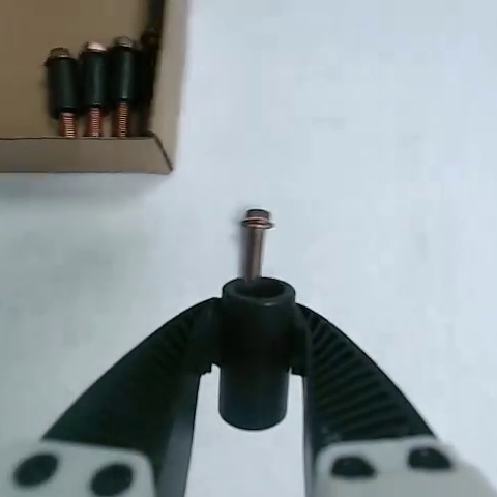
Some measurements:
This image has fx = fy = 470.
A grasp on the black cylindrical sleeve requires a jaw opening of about 1.9 cm.
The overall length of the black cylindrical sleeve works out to 4.1 cm.
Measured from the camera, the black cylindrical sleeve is 12.1 cm away.
